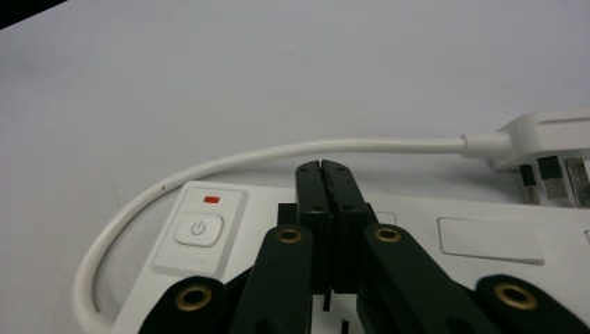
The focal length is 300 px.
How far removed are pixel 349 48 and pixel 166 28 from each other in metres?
0.193

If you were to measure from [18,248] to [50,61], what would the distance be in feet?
0.725

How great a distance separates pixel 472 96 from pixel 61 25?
43.4 cm

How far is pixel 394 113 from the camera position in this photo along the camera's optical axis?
17.9 cm

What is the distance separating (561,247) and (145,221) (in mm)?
170

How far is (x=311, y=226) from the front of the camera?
76mm

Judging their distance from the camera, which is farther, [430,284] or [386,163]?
[386,163]

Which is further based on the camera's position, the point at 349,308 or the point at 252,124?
the point at 252,124

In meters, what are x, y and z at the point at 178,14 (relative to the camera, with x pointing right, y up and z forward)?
(-0.124, 0.163, 0.321)

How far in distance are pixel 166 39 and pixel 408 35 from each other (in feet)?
0.715

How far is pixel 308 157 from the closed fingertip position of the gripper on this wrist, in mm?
56

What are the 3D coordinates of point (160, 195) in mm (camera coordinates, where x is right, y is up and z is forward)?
(-71, -15, 160)

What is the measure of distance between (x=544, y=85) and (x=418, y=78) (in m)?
0.070

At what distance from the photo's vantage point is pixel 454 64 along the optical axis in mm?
200

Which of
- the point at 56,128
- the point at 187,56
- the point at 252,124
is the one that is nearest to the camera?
the point at 252,124

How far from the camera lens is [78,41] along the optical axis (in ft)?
1.036

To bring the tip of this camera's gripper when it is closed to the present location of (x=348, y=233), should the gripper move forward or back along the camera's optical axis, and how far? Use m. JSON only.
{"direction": "back", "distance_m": 0.038}

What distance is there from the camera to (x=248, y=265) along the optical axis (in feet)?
0.346

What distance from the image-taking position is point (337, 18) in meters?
0.265

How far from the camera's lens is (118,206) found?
0.164m

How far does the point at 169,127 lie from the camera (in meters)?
0.201

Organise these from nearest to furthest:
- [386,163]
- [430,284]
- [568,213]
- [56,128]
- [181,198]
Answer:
[430,284] < [568,213] < [181,198] < [386,163] < [56,128]

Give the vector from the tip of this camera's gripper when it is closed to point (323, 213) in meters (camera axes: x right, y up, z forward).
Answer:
(-0.002, -0.005, -0.037)

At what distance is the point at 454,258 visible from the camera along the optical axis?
9.8cm

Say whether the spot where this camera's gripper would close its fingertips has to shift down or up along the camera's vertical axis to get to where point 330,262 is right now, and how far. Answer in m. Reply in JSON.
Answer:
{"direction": "down", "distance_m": 0.018}

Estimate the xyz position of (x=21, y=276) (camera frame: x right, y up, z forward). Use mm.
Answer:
(-131, -53, 145)

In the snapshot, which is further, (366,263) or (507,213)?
(507,213)
